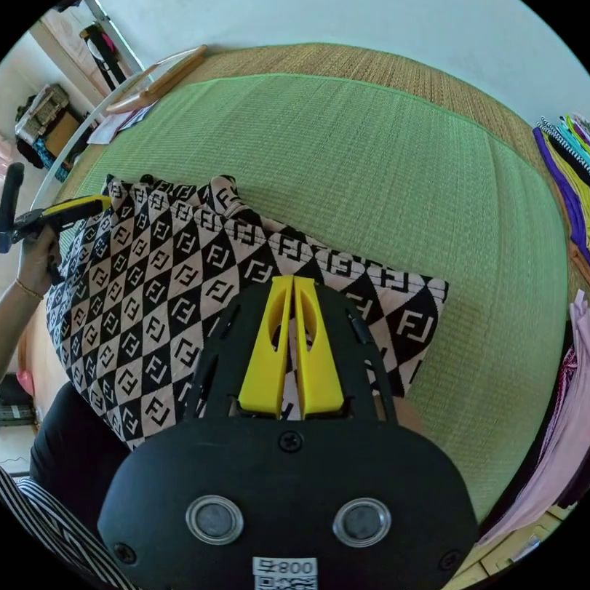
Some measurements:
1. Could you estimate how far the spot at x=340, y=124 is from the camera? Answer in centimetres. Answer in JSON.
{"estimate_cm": 30.9}
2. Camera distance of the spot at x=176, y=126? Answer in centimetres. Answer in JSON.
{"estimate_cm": 39.0}
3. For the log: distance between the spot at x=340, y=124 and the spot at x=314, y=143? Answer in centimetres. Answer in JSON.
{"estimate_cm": 8.0}
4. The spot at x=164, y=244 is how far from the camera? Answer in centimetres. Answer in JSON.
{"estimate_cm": 28.6}
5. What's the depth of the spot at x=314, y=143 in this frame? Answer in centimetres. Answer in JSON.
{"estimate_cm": 30.8}
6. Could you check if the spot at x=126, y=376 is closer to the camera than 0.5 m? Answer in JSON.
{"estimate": true}
